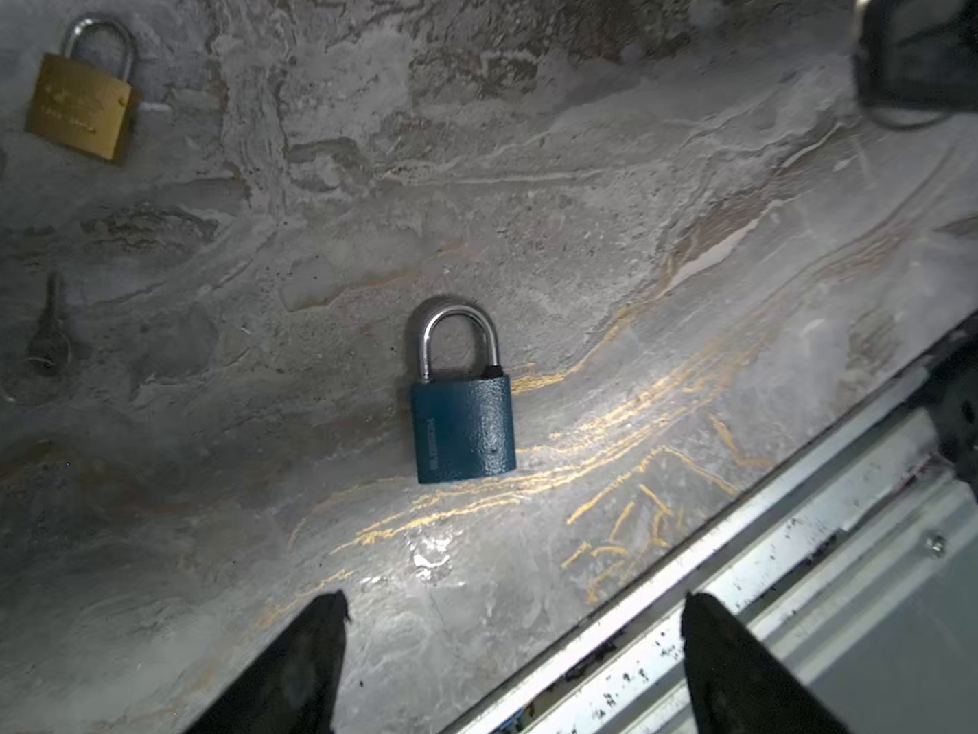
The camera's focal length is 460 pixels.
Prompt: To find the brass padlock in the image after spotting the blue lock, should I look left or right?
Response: left

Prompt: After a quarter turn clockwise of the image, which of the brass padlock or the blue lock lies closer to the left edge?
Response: the blue lock

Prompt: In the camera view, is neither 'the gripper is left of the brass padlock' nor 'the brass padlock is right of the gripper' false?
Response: no

